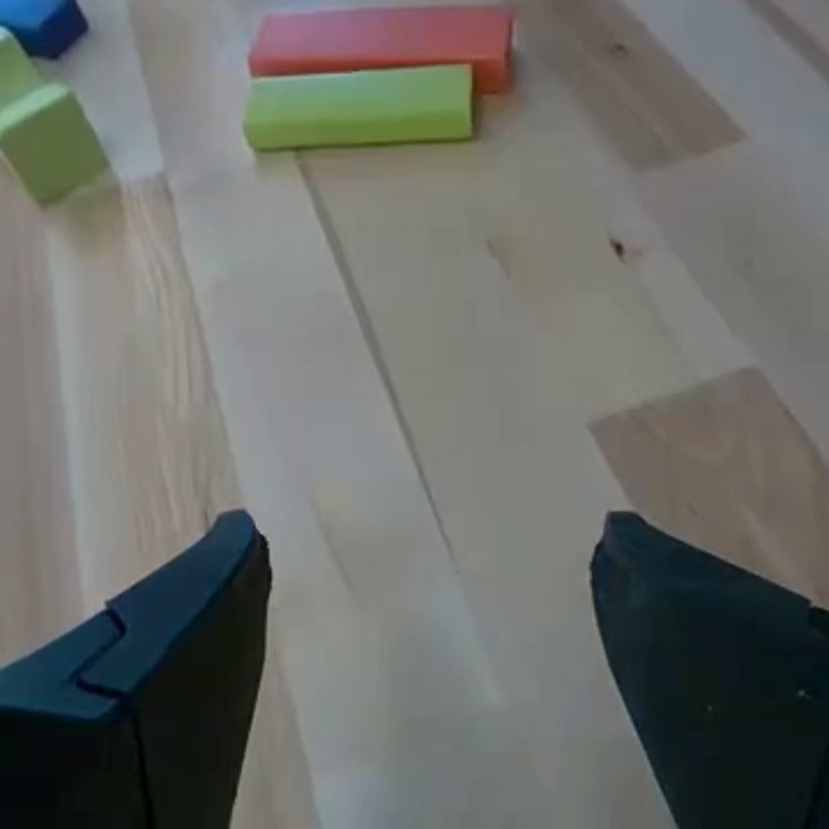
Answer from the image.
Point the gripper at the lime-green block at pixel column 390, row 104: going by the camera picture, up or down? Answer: up
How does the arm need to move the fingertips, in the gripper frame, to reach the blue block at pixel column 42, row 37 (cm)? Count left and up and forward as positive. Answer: 13.8, 9.9, 23.3
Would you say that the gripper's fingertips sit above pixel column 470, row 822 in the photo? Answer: Yes.
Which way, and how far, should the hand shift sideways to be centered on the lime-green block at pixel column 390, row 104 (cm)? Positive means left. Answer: 0.1
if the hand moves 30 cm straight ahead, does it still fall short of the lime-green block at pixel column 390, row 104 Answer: No.
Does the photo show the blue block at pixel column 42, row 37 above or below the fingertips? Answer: Above.
